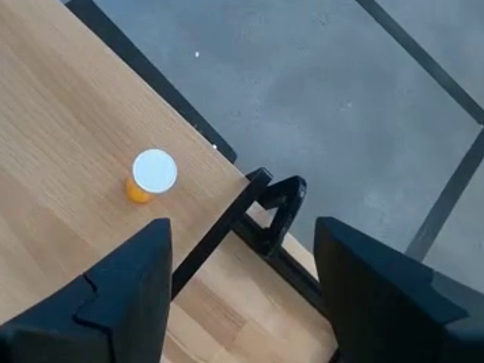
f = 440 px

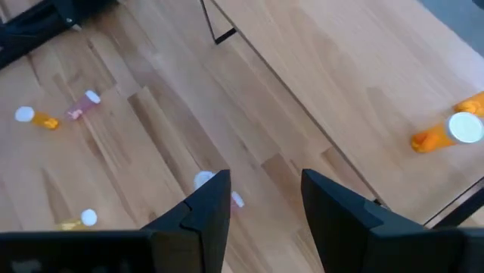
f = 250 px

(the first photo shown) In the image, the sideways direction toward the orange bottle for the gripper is left.
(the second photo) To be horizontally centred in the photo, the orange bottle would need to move left.
